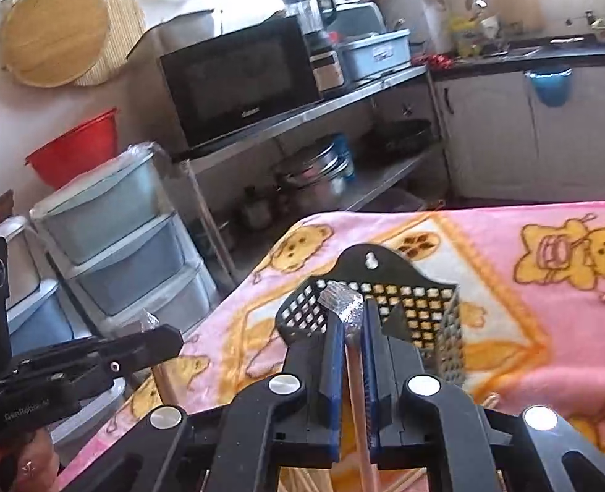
**From the camera, how far is the surface at <279, 214>?**
133.2 cm.

**Farther one, the surface at <250, 343> or the surface at <188, 131>?**
The surface at <188, 131>.

**Quick check: how far is the surface at <188, 131> from the surface at <279, 214>?**
50.8 cm.

**The surface at <539, 245> is how far from the camera?**
49.9 cm.

**What's the camera depth reading for the surface at <281, 130>?**
104.4 cm.

**What's the additional depth of the surface at <398, 89> compared with the surface at <266, 309>?**
103.4 cm.

